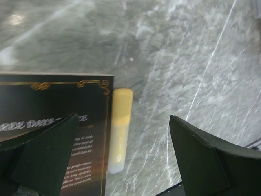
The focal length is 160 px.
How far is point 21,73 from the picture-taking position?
13.3 centimetres

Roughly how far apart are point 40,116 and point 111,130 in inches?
3.12

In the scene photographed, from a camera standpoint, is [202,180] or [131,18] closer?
[202,180]

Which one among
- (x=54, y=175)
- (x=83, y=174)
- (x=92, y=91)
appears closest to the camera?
(x=54, y=175)

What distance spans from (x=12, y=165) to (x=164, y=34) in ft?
0.649

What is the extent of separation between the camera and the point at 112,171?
0.214m

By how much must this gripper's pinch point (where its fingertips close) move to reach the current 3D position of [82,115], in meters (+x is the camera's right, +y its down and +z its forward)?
(-0.045, 0.000, 0.022)

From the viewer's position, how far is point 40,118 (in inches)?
5.91

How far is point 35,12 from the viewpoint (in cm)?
13.4

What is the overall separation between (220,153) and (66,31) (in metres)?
0.154

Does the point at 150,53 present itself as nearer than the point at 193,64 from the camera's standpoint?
Yes

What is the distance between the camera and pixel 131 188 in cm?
26.3

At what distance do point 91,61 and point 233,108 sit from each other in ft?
1.076

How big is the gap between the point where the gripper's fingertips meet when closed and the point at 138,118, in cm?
7.7

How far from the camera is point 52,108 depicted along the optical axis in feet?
0.502

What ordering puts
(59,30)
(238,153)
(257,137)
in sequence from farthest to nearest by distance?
(257,137) → (59,30) → (238,153)

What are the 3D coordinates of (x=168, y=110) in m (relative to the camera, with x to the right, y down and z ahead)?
(0.061, 0.018, 0.249)

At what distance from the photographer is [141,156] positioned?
251 millimetres

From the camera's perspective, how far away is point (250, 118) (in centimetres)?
40.5

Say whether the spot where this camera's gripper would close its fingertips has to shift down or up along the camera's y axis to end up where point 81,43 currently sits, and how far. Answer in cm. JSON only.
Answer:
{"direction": "up", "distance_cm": 7.3}

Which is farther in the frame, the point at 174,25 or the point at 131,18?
the point at 174,25

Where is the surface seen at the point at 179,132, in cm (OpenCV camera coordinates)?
(3.7, 2.5, 12.0)

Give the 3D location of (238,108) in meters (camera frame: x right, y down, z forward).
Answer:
(0.248, 0.022, 0.359)

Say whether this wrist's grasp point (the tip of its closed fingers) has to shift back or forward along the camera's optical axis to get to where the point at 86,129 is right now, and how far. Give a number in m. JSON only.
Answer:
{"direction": "forward", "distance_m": 0.029}

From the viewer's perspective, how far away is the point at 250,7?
0.269 m

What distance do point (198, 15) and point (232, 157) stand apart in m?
0.221

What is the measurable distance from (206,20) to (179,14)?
54 mm
